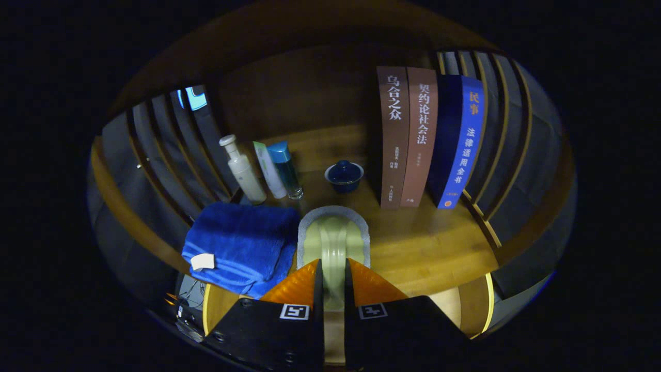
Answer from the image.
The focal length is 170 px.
Quick check: how far is the dark blue lidded cup @ (344, 175) from the spot at (223, 191) in centimetres? No need to be exact.

29 centimetres

Determine whether the white pump bottle @ (241, 170) is located at a distance greater than 40 centimetres from the camera. (yes/no)

No

Along the viewing direction, how far away is the spot at (241, 172) in centimetres? No need to be exact.

30 centimetres

what is distance of the wooden countertop @ (428, 243) to the camera
(in centimetres) No need to be exact.

22 centimetres

What depth does the camera see the folded blue towel @ (240, 243) at in centimetres? No need to be exact.

20 centimetres

Let me know the depth of the dark blue lidded cup @ (344, 175). (in centimetres) No need to be exact.

32 centimetres

What's the distance to the spot at (347, 118) from the camera position in centimetres? No need to be exact.

33 centimetres

